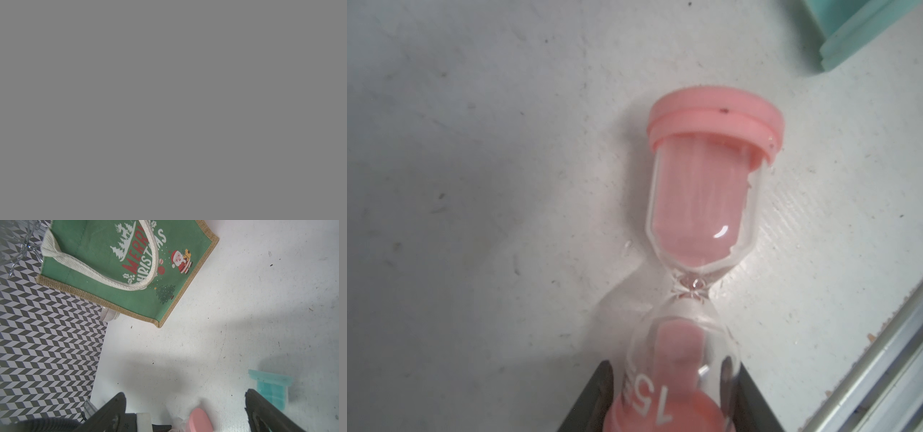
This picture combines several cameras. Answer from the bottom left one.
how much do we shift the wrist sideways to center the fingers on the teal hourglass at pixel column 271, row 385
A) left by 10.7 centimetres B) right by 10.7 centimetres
B) right by 10.7 centimetres
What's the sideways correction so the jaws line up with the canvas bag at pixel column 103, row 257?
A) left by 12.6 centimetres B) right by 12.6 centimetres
A) left by 12.6 centimetres
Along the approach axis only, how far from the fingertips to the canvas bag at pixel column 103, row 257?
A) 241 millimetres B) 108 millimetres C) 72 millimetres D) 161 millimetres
D) 161 millimetres
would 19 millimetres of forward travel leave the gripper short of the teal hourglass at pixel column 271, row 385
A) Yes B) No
A) Yes
